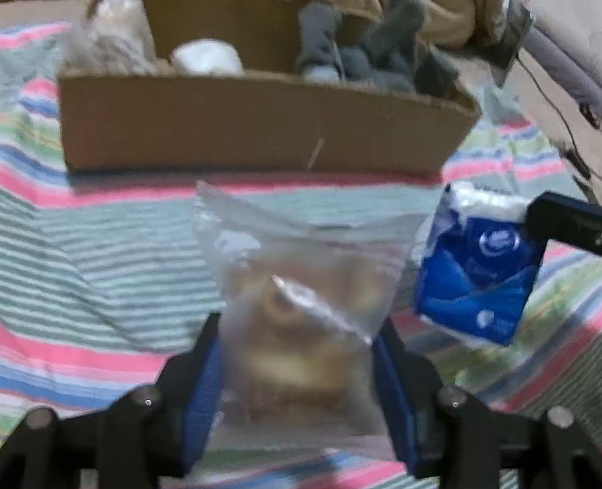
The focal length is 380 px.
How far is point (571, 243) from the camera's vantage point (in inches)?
5.36

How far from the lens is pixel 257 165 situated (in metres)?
0.22

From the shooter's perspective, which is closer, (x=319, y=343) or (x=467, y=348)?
(x=319, y=343)

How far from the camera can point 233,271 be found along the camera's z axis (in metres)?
0.10

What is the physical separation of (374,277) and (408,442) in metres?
0.05

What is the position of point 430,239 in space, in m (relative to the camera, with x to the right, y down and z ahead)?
(0.064, -0.002, 0.176)

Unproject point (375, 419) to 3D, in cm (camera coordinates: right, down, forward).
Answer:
(2.2, 5.2, 10.1)

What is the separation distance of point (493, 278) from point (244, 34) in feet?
0.78

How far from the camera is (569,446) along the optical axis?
0.172 ft

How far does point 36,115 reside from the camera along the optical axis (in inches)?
7.09

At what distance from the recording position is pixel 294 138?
20.2cm

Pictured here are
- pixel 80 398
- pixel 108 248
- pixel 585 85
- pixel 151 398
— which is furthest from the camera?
pixel 585 85

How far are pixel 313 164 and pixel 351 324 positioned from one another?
14.9 centimetres

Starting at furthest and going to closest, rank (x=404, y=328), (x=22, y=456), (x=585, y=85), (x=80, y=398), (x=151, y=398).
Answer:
(x=585, y=85)
(x=404, y=328)
(x=80, y=398)
(x=151, y=398)
(x=22, y=456)

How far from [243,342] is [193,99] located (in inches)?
4.71

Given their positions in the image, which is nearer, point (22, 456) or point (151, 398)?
point (22, 456)

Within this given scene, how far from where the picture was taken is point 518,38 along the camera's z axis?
56.9 cm

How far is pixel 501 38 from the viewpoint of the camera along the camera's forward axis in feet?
2.09

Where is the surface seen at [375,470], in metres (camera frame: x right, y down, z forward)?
(0.040, 0.121, 0.171)

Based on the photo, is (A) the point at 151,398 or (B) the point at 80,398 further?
(B) the point at 80,398

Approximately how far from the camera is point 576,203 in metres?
0.14

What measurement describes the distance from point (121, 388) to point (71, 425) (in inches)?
3.21

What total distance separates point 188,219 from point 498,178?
25.5cm
